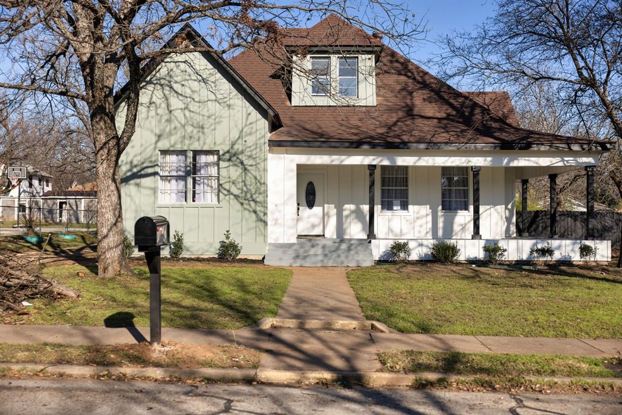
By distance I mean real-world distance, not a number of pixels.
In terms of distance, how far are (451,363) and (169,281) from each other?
6639 mm

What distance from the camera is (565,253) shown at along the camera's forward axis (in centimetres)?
1648

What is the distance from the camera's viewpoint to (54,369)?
5.86 m

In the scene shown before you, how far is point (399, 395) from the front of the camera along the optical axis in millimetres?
5512

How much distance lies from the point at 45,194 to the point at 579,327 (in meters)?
68.6

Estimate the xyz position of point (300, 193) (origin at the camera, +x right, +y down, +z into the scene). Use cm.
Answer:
(-35, -46, 1794)

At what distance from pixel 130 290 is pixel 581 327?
7.63 meters

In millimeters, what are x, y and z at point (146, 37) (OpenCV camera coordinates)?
(-3107, -3193, 10156)

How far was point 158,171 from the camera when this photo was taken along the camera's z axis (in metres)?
16.2

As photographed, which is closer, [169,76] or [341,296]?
[341,296]

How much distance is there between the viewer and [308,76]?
11.3 meters

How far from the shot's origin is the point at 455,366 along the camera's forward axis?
618cm

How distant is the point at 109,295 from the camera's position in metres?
9.38

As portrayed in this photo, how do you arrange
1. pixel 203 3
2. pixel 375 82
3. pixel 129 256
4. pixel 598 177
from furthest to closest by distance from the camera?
pixel 598 177
pixel 375 82
pixel 129 256
pixel 203 3

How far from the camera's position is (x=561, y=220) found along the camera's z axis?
22.6 metres

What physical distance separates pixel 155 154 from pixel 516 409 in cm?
1338

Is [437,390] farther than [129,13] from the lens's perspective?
No

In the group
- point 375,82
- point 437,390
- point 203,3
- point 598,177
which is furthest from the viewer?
point 598,177

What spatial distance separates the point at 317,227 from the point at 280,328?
10034 mm

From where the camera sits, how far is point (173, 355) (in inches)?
248

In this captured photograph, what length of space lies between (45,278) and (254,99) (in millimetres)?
8636

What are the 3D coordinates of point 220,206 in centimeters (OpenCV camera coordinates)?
(-270, -2, 1605)
